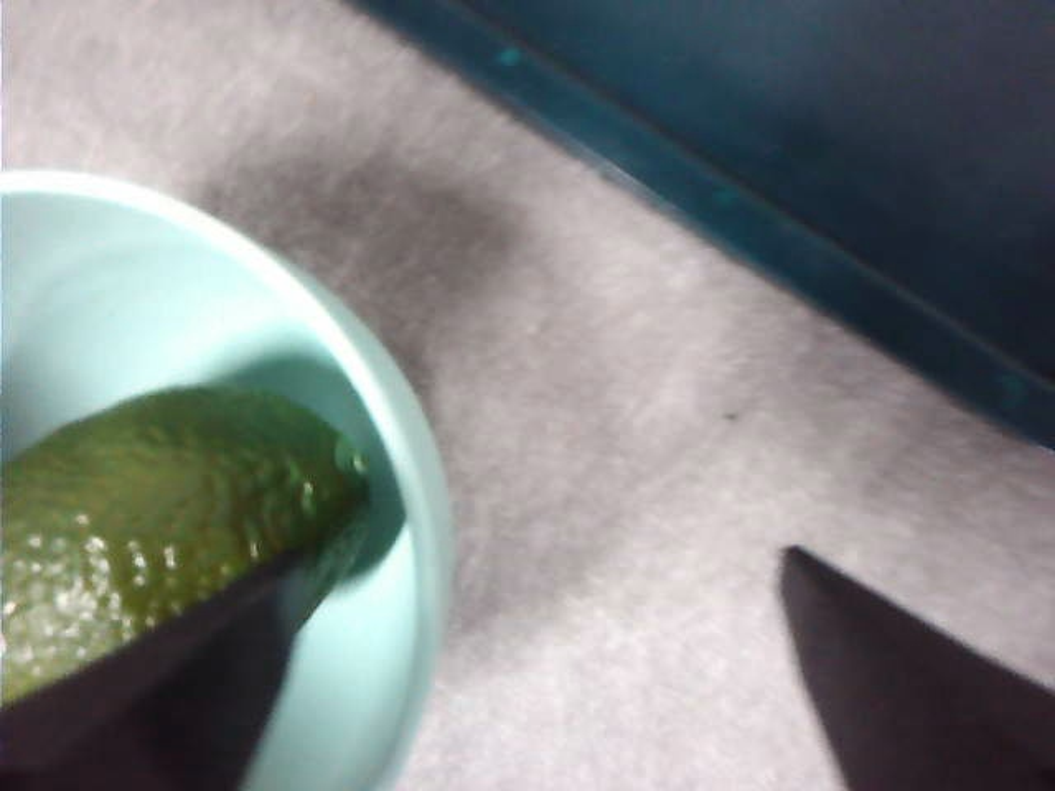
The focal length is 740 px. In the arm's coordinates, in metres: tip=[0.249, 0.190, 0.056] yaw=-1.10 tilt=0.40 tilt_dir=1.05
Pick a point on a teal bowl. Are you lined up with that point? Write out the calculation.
Teal bowl: pixel (414, 463)
Where the gripper would land: (578, 529)
Offset right in the image ≈ -0.014 m
Offset up in the image ≈ 0.021 m
Image right, in the arm's axes = (cos(yaw), sin(yaw)) = (cos(-1.10), sin(-1.10)) = (0.454, -0.891)
Image up, in the arm's axes = (-sin(yaw), cos(yaw)) = (0.891, 0.454)
Move = offset right · image right + offset up · image up = -0.014 · (0.454, -0.891) + 0.021 · (0.891, 0.454) = (0.012, 0.022) m
Goal = tip + move = (0.249, 0.190) + (0.012, 0.022) = (0.261, 0.212) m
Length of the move = √(0.012² + 0.022²) = 0.025 m
Lined up (within 0.02 m)? 0.025 ≥ 0.02, so no
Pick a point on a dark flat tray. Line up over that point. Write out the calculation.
Dark flat tray: pixel (792, 99)
Where the gripper would land: (578, 529)
Offset right in the image ≈ 0.038 m
Offset up in the image ≈ 0.084 m
Image right, in the arm's axes = (cos(yaw), sin(yaw)) = (cos(-1.10), sin(-1.10)) = (0.454, -0.891)
Image up, in the arm's axes = (-sin(yaw), cos(yaw)) = (0.891, 0.454)
Move = offset right · image right + offset up · image up = 0.038 · (0.454, -0.891) + 0.084 · (0.891, 0.454) = (0.092, 0.004) m
Goal = tip + move = (0.249, 0.190) + (0.092, 0.004) = (0.341, 0.194) m
Length of the move = √(0.092² + 0.004²) = 0.092 m
Lined up before the move (within 0.02 m)? 0.092 ≥ 0.02, so no
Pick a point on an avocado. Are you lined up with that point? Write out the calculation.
Avocado: pixel (150, 513)
Where the gripper would land: (578, 529)
Offset right in the image ≈ -0.054 m
Offset up in the image ≈ 0.012 m
Image right, in the arm's axes = (cos(yaw), sin(yaw)) = (cos(-1.10), sin(-1.10)) = (0.454, -0.891)
Image up, in the arm's axes = (-sin(yaw), cos(yaw)) = (0.891, 0.454)
Move = offset right · image right + offset up · image up = -0.054 · (0.454, -0.891) + 0.012 · (0.891, 0.454) = (-0.014, 0.054) m
Goal = tip + move = (0.249, 0.190) + (-0.014, 0.054) = (0.235, 0.244) m
Length of the move = √((-0.014)² + 0.054²) = 0.056 m
Lined up (within 0.02 m)? 0.056 ≥ 0.02, so no
